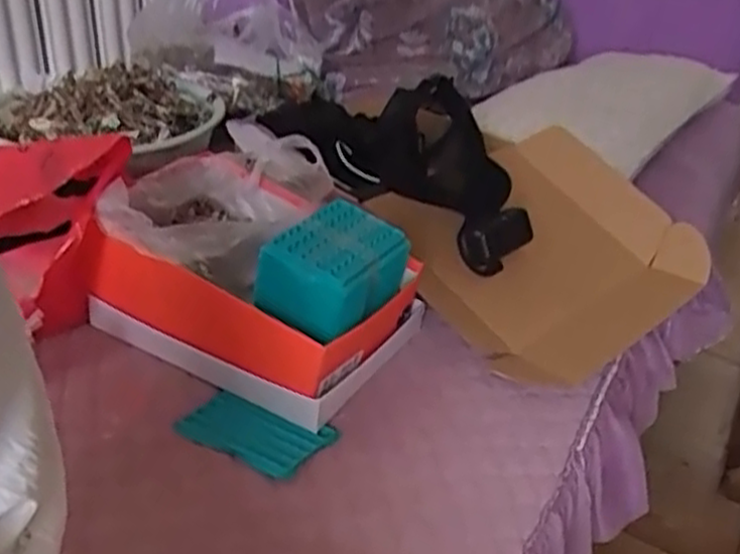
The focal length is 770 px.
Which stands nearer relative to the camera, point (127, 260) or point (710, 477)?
point (127, 260)

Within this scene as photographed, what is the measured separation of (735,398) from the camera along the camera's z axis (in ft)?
4.704

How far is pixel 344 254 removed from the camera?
703mm

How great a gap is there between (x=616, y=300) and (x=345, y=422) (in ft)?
1.679

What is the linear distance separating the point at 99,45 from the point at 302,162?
69.5 cm

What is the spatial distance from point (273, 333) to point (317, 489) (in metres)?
0.137

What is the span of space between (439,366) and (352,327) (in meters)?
0.145

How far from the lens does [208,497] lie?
2.085ft

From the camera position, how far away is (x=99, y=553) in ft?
1.907

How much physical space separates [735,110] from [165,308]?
4.293ft

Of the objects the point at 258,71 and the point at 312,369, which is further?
the point at 258,71

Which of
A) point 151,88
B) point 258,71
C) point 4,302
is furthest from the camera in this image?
point 258,71

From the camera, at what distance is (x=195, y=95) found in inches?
43.41

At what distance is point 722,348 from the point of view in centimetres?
156.2

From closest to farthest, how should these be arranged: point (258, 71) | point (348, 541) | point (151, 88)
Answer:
point (348, 541) → point (151, 88) → point (258, 71)

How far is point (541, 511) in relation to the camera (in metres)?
0.690

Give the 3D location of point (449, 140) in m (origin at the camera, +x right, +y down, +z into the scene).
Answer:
(0.113, -0.195, 1.104)

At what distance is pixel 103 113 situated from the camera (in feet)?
3.247

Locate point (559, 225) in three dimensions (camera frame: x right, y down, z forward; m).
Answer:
(0.259, -0.071, 1.061)

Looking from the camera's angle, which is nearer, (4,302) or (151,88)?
(4,302)

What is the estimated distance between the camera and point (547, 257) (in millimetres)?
1106

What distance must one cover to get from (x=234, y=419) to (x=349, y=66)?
76.2 centimetres

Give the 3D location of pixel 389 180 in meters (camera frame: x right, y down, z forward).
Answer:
(0.027, -0.131, 1.057)
